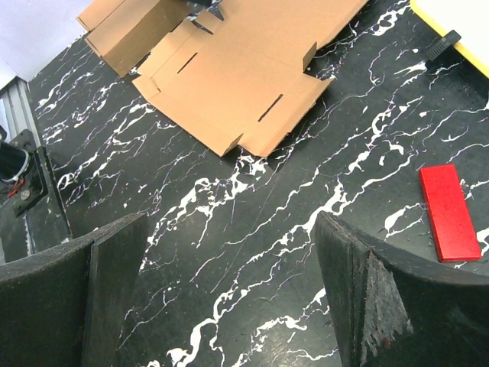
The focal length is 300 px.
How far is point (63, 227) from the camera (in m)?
0.461
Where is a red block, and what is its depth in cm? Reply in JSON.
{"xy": [455, 240], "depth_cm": 25.0}
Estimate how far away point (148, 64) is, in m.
0.509
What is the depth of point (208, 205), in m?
0.374
